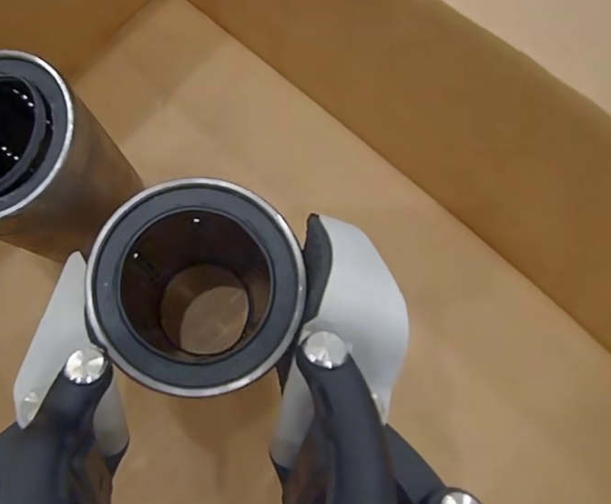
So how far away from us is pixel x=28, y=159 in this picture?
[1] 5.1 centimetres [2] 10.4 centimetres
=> 2
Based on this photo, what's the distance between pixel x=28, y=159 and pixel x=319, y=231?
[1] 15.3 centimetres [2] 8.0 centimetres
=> 2
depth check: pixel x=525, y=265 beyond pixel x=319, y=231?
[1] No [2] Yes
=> 2
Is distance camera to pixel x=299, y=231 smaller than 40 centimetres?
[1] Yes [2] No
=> 1
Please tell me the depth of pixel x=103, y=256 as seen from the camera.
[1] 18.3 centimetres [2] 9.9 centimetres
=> 2
